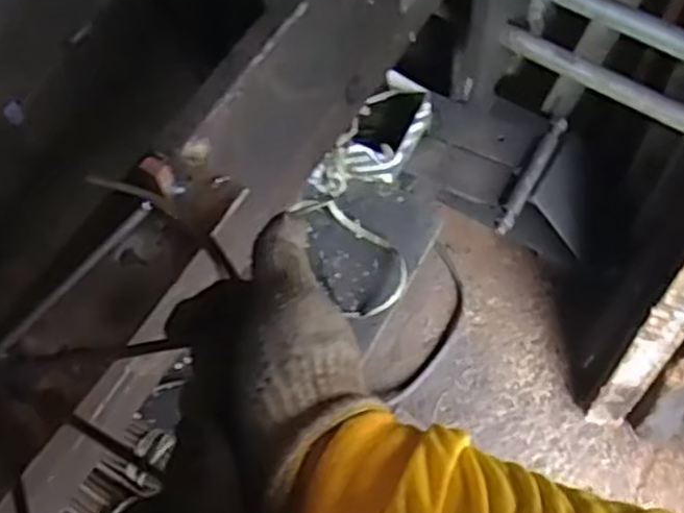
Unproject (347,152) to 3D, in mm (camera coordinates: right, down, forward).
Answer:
(8, -136, 1004)

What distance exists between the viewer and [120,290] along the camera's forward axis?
15.37 inches

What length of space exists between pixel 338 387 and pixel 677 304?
2.798 feet

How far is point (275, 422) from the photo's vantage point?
30.9 centimetres

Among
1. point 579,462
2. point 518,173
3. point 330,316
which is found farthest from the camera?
point 579,462

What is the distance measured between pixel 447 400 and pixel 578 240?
14.29 inches

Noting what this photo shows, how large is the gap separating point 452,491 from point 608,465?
107.8cm

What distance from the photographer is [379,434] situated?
12.28 inches

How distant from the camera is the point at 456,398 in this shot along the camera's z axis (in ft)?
4.34

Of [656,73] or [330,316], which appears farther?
[656,73]

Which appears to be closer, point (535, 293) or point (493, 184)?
point (493, 184)

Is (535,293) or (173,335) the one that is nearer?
(173,335)

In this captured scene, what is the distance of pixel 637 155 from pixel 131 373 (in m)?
0.96

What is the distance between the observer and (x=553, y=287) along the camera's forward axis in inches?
54.72

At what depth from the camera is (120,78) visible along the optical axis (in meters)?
1.60

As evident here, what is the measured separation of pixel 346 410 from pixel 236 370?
54mm

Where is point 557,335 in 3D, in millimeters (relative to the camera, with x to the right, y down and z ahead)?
(390, 143, 1356)

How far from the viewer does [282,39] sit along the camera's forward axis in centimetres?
46.6

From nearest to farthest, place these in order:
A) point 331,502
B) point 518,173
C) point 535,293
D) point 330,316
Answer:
1. point 331,502
2. point 330,316
3. point 518,173
4. point 535,293

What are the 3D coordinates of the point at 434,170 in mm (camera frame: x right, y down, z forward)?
(129, -120, 1059)

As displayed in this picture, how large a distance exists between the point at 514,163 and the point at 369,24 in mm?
505

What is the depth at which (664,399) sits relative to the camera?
1184mm

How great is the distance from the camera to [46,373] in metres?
0.37
